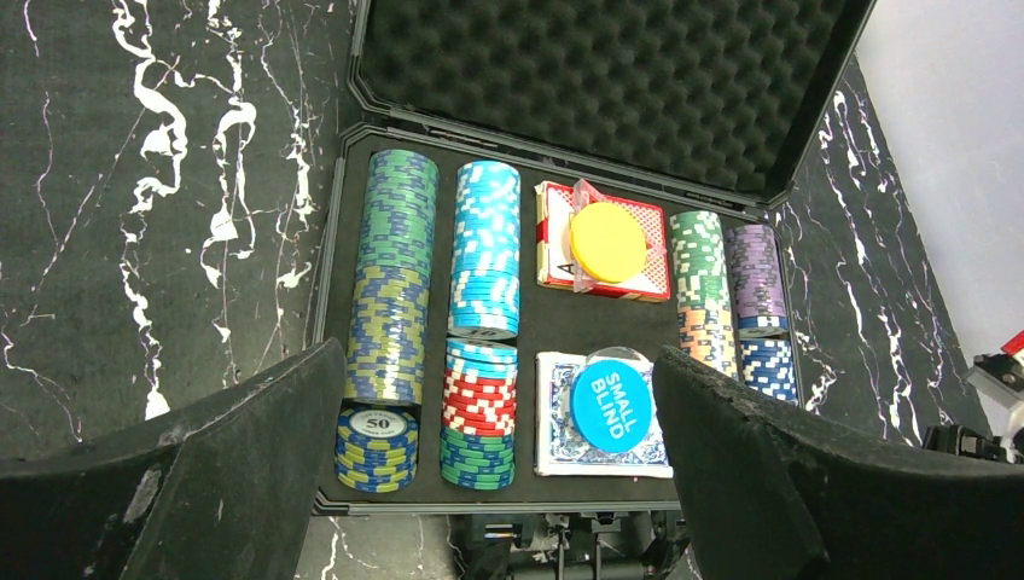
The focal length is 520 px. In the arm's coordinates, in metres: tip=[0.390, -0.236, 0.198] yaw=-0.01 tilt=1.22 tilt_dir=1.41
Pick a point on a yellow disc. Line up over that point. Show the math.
Yellow disc: pixel (606, 232)
Spot straight below the gripper: (403, 401)
Error right in the image ≈ 0.111 m
Error up in the image ≈ 0.102 m
Image right, in the arm's axes = (cos(yaw), sin(yaw)) = (cos(-0.01), sin(-0.01)) = (1.000, -0.010)
Image up, in the arm's axes = (-sin(yaw), cos(yaw)) = (0.010, 1.000)
Move = error right * image right + error up * image up = 0.111 * (1.000, -0.010) + 0.102 * (0.010, 1.000) = (0.112, 0.101) m
Target = tip + move = (0.390, -0.236) + (0.112, 0.101) = (0.502, -0.135) m
Length of the move = sqrt(0.112^2 + 0.101^2) = 0.151 m
Lined up before moving (within 0.02 m)? 0.151 >= 0.02, so no
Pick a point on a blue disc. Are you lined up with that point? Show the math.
Blue disc: pixel (609, 398)
Spot straight below the gripper: (403, 401)
Error right in the image ≈ 0.109 m
Error up in the image ≈ 0.006 m
Image right, in the arm's axes = (cos(yaw), sin(yaw)) = (cos(-0.01), sin(-0.01)) = (1.000, -0.010)
Image up, in the arm's axes = (-sin(yaw), cos(yaw)) = (0.010, 1.000)
Move = error right * image right + error up * image up = 0.109 * (1.000, -0.010) + 0.006 * (0.010, 1.000) = (0.109, 0.005) m
Target = tip + move = (0.390, -0.236) + (0.109, 0.005) = (0.499, -0.231) m
Length of the move = sqrt(0.109^2 + 0.005^2) = 0.109 m
Lined up (within 0.02 m)? 0.109 >= 0.02, so no
